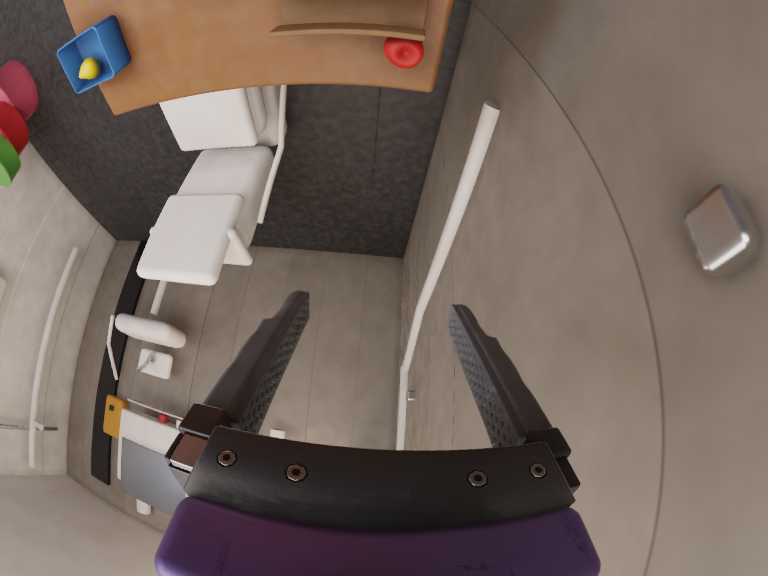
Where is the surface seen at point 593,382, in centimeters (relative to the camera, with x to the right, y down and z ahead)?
(22.3, 10.1, 24.7)

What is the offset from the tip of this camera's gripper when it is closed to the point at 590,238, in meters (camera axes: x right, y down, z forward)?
(0.238, -0.070, 0.108)

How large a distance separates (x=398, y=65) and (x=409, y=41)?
1.42 inches

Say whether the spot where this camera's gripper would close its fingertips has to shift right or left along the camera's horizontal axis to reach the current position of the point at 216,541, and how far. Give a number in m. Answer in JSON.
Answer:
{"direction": "left", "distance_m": 0.025}

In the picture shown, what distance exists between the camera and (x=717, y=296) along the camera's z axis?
112mm

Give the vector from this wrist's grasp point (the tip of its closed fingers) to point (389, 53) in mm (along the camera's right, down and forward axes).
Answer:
(9, -285, 98)

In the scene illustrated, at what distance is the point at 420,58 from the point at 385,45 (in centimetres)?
4.4

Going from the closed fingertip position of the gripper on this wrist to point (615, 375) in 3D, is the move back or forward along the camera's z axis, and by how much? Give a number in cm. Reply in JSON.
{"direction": "forward", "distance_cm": 4.9}

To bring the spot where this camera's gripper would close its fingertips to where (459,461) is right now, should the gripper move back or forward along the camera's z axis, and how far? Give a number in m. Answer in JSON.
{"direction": "back", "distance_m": 0.113}

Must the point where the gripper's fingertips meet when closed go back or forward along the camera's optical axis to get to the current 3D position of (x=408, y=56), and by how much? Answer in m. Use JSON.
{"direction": "forward", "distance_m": 0.105}

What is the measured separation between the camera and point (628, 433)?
0.18m

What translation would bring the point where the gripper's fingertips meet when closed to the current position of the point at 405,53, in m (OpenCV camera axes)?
(0.028, -0.292, 0.104)

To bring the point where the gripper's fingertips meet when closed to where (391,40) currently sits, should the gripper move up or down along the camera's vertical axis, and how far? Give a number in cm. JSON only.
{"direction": "up", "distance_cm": 29.6}

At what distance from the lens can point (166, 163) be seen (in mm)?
1344

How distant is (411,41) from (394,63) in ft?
0.12

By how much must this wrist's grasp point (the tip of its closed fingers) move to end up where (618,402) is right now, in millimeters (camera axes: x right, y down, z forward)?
(227, 96, 36)

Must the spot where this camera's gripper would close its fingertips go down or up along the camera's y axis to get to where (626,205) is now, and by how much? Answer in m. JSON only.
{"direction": "up", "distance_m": 0.095}

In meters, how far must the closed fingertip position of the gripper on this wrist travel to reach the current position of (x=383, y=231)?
1.85

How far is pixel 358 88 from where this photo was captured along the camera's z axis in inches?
40.24

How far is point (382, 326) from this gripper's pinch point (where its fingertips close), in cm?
190.1
